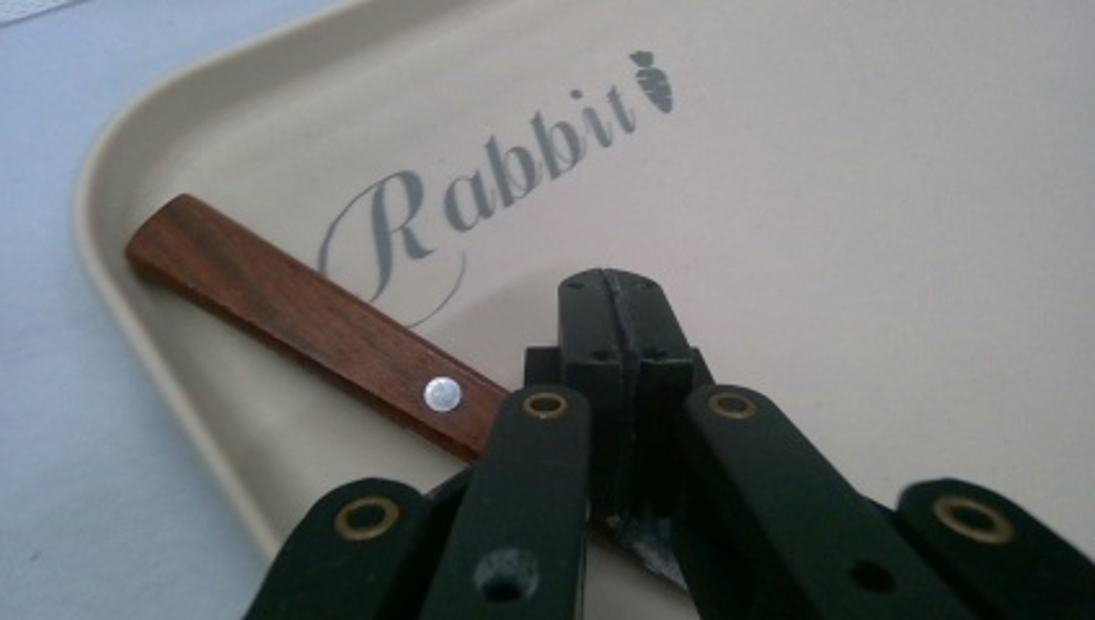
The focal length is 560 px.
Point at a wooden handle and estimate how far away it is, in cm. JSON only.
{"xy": [192, 249], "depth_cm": 10.0}
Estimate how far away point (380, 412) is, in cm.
10.3
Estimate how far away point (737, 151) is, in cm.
14.0
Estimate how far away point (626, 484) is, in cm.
8.2
